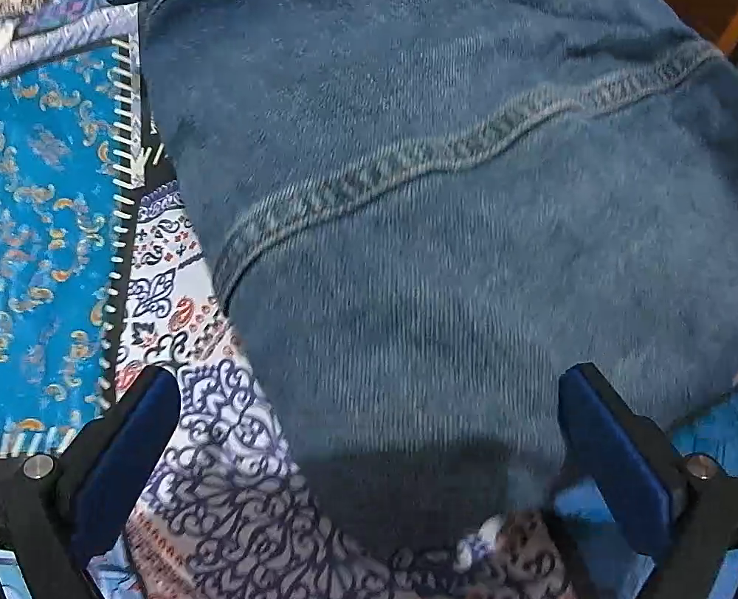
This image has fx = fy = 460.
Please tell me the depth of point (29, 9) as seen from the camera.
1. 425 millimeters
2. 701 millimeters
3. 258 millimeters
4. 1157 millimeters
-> 3
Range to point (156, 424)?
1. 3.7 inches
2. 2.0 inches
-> 1
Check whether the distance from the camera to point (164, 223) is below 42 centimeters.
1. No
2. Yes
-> 2
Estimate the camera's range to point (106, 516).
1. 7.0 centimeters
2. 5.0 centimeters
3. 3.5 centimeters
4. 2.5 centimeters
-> 1
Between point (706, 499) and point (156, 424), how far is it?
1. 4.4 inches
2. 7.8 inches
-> 1
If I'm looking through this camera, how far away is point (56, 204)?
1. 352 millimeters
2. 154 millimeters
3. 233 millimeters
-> 3
